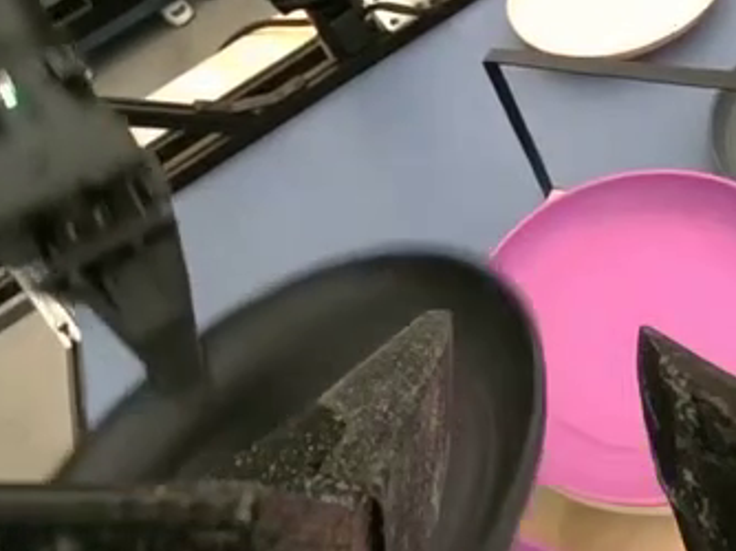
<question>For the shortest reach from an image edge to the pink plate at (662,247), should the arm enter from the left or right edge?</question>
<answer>Right</answer>
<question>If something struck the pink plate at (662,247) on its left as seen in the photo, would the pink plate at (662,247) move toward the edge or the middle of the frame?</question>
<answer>The edge</answer>
